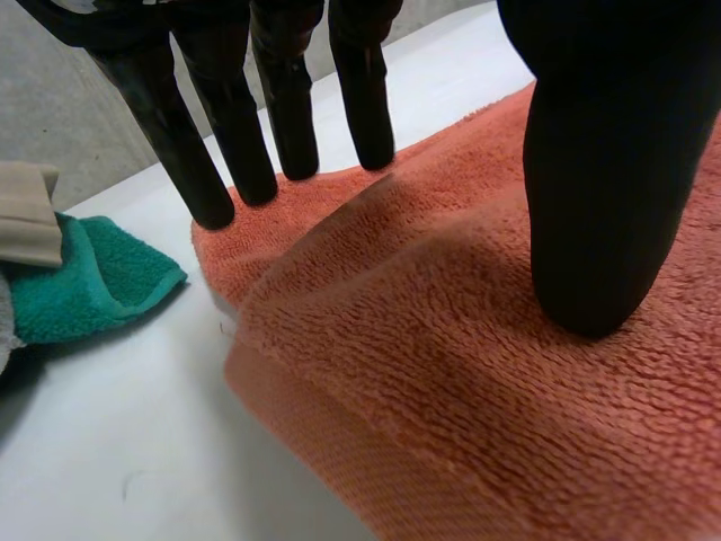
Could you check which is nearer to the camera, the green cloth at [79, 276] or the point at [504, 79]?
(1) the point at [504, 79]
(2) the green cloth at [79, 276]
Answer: (2) the green cloth at [79, 276]
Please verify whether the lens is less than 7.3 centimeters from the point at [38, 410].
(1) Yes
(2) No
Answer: (2) No
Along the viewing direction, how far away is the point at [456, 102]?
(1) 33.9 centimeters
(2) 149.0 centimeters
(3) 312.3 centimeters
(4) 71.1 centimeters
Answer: (1) 33.9 centimeters
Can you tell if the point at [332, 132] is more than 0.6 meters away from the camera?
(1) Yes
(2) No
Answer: (2) No
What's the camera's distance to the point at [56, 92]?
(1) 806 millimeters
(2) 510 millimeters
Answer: (2) 510 millimeters
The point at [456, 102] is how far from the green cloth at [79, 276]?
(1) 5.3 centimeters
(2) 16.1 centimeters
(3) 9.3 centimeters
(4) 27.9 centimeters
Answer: (4) 27.9 centimeters
